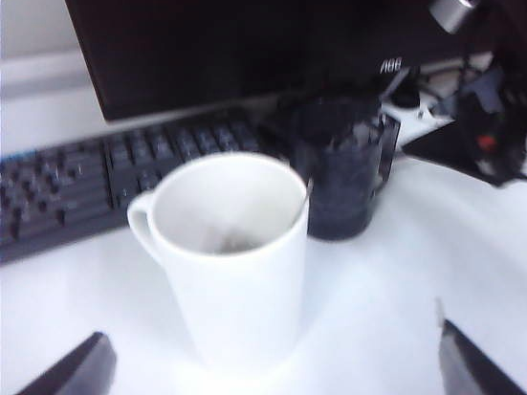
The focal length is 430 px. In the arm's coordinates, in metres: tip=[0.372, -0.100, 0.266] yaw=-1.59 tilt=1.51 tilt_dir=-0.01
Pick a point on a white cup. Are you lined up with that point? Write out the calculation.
White cup: at (222, 223)
Where the gripper would land if it went straight down: below the picture
Offset right in the picture ~ -0.053 m
Offset up in the picture ~ 0.157 m
Picture right, in the arm's axes = (cos(yaw), sin(yaw)) = (cos(-1.59), sin(-1.59)) = (-0.019, -1.000)
Picture up, in the arm's axes = (-sin(yaw), cos(yaw)) = (1.000, -0.019)
Move = offset right * picture right + offset up * picture up = -0.053 * (-0.019, -1.000) + 0.157 * (1.000, -0.019) = (0.158, 0.050) m
Goal = tip + move = (0.372, -0.100) + (0.158, 0.050) = (0.530, -0.050) m
Distance to move = sqrt(0.158**2 + 0.050**2) = 0.166 m
Lined up (within 0.02 m)? 0.166 >= 0.02, so no
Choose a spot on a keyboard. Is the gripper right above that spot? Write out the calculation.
Keyboard: at (64, 193)
Where the gripper would land if it went straight down: below the picture
Offset right in the picture ~ -0.213 m
Offset up in the picture ~ 0.246 m
Picture right, in the arm's axes = (cos(yaw), sin(yaw)) = (cos(-1.59), sin(-1.59)) = (-0.019, -1.000)
Picture up, in the arm's axes = (-sin(yaw), cos(yaw)) = (1.000, -0.019)
Move = offset right * picture right + offset up * picture up = -0.213 * (-0.019, -1.000) + 0.246 * (1.000, -0.019) = (0.250, 0.208) m
Goal = tip + move = (0.372, -0.100) + (0.250, 0.208) = (0.622, 0.108) m
Distance to move = sqrt(0.250**2 + 0.208**2) = 0.325 m
Lined up (within 0.02 m)? 0.325 >= 0.02, so no
